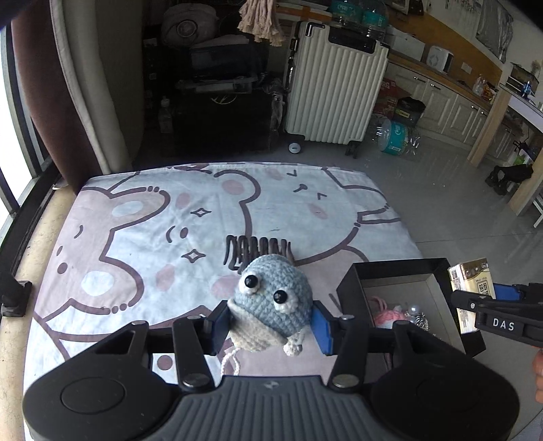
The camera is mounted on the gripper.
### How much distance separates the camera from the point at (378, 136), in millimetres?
Approximately 1080 millimetres

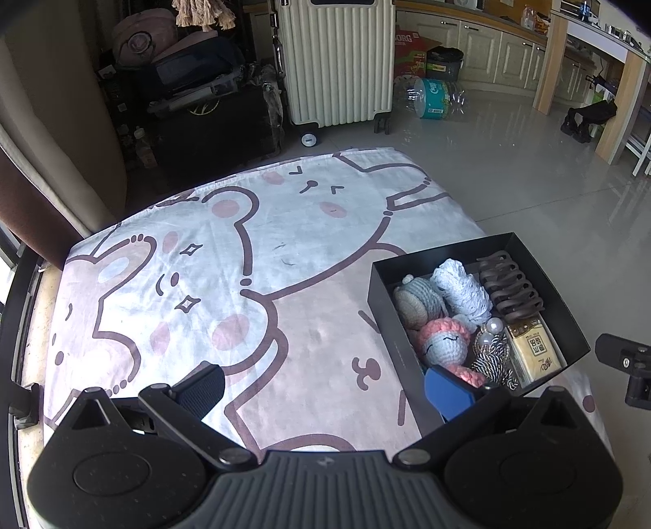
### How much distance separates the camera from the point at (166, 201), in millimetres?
Approximately 485 millimetres

